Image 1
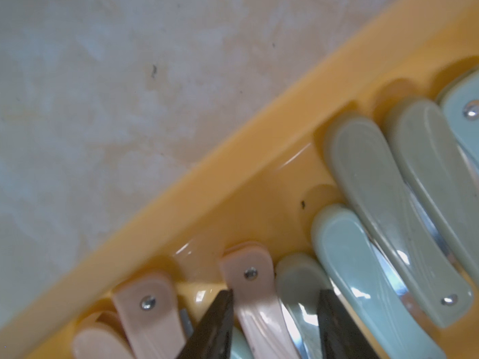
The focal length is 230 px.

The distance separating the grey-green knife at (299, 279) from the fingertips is 0.6 inches.
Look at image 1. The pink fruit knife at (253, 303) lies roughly 0.3 inches from the fingertips.
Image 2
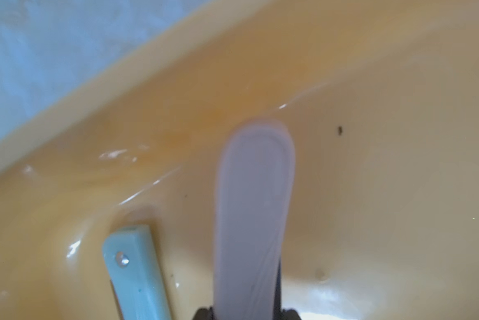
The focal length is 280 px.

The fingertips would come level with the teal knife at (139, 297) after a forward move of 0.6 inches.
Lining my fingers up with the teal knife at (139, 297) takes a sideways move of 1.6 inches left.
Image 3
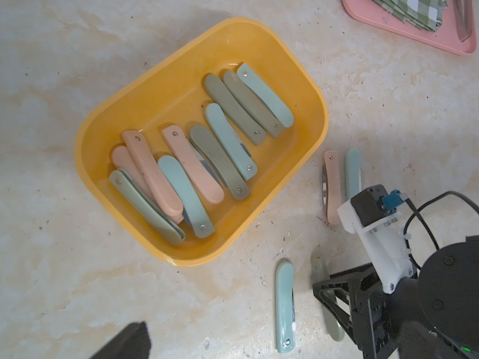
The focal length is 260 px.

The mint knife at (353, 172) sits 15.0 inches from the camera.
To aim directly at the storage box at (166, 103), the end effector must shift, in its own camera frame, up.
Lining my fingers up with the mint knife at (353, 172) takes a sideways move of 5.1 inches right.
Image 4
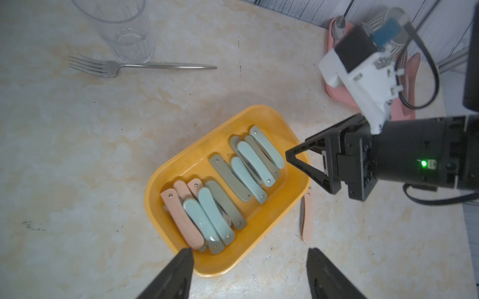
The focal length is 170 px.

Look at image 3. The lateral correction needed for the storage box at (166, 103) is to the left.
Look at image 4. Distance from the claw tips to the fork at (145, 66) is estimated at 12.8 inches.
